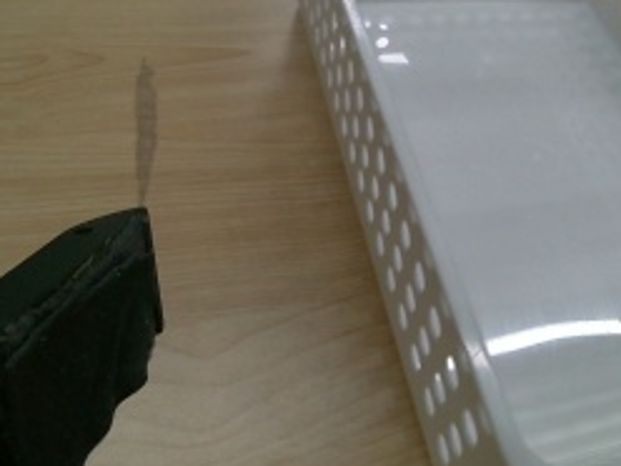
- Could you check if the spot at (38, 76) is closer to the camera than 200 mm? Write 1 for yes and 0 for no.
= 0
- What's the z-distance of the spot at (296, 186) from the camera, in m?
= 0.239
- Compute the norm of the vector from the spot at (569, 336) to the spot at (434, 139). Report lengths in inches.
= 4.3
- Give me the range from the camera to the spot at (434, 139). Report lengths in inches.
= 10.2
